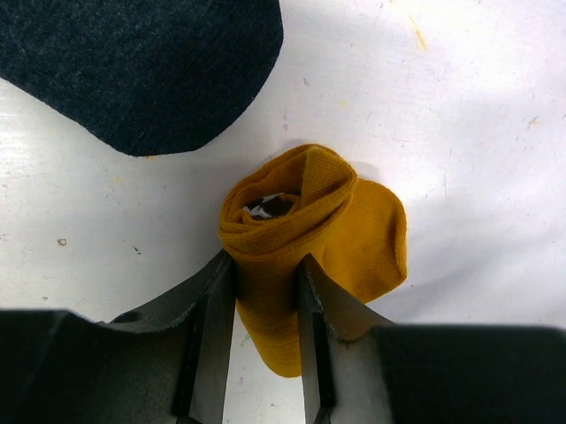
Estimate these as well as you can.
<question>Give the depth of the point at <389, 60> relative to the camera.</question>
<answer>6.5 inches</answer>
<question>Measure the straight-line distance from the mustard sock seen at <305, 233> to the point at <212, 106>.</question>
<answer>2.2 inches</answer>
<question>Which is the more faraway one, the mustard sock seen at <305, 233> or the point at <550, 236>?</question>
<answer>The point at <550, 236></answer>
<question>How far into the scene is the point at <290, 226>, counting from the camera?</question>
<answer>4.8 inches</answer>
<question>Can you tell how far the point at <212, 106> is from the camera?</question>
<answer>4.6 inches</answer>
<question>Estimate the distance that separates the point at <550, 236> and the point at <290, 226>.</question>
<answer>13.8 inches</answer>
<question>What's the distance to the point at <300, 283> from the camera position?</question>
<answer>4.1 inches</answer>
